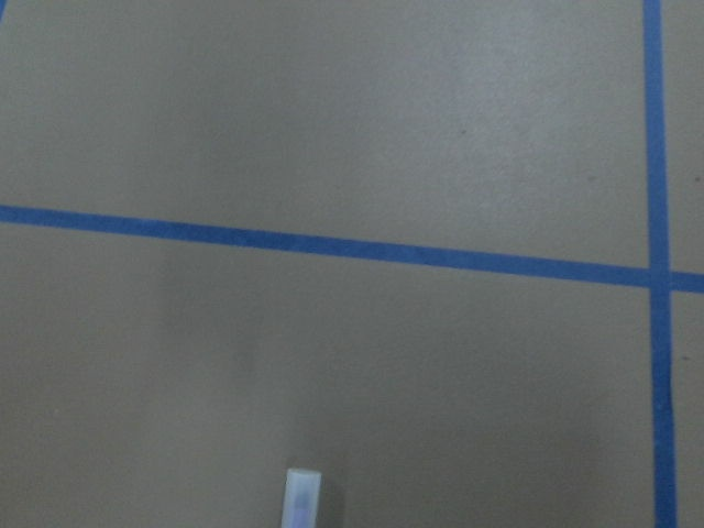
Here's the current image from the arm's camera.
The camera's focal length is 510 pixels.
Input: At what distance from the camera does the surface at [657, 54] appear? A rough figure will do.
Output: 29 centimetres
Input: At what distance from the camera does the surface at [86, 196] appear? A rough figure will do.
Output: 31 centimetres
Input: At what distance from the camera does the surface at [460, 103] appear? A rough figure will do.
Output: 30 centimetres
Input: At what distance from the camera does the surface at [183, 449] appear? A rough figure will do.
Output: 27 centimetres
